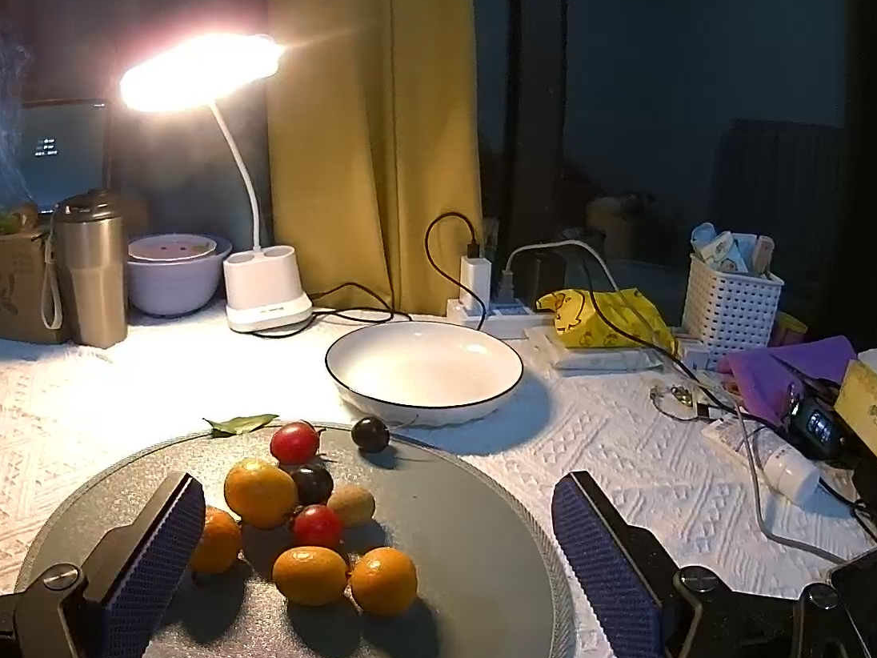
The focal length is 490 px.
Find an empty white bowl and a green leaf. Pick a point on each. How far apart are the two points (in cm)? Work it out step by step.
Empty white bowl: at (424, 373), depth ~ 46.9 cm
Green leaf: at (240, 425), depth ~ 38.4 cm
Difference in the image plane ~ 16.0 cm
Depth difference = 46.9 - 38.4 = 8.5 cm
Total distance = sqrt(difference in the image plane**2 + depth difference**2) = sqrt(16.0**2 + 8.5**2) = 18.1 cm
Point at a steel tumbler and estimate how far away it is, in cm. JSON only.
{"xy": [90, 273], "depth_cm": 45.8}
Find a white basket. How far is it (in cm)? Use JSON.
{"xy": [732, 305], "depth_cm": 43.8}
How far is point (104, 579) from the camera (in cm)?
6.9
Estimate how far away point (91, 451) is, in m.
0.333
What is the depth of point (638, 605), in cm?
6.6
